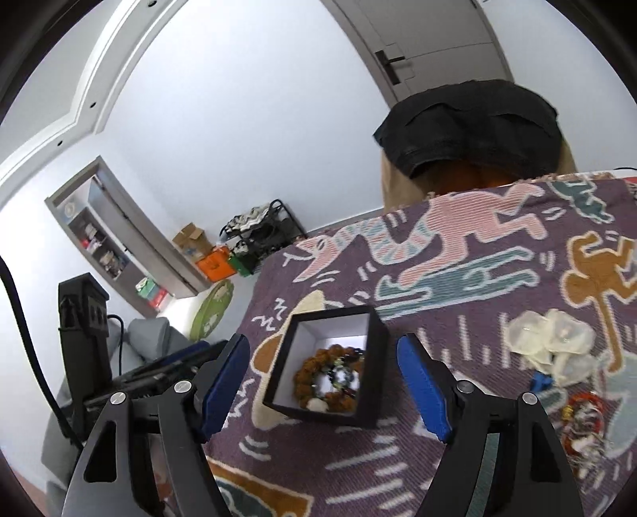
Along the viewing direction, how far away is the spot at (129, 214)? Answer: 2.00 m
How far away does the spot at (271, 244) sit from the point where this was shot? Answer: 1.94 m
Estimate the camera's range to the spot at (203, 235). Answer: 2.30 m
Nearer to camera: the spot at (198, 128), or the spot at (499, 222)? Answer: the spot at (499, 222)
